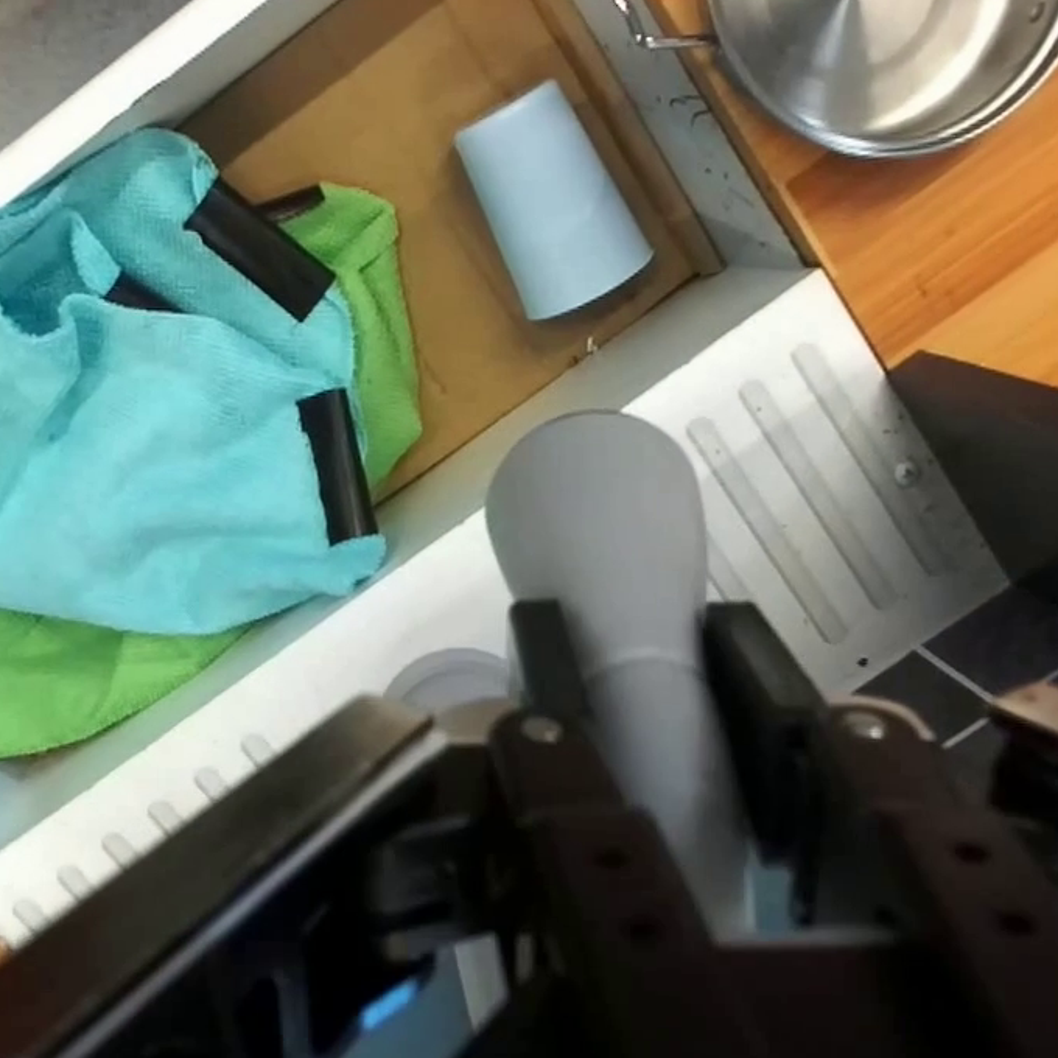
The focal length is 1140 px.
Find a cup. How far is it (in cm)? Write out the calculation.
Pixel: (556, 199)
Edges: (495, 111), (597, 298)
Apparent size = √((597 − 495)² + (298 − 111)²) = 213 px
True size ≈ 6.6 cm
Distance from the camera = focal length × true size / apparent size = 1140 × 6.6 / 213 = 35.3 cm
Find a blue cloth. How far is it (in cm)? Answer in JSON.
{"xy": [147, 462], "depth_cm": 36.8}
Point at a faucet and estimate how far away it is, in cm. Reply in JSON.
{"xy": [604, 515], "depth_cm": 17.8}
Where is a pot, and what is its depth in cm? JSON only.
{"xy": [886, 81], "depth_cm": 29.2}
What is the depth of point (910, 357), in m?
0.322
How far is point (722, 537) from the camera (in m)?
0.337
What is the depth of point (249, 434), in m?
0.364
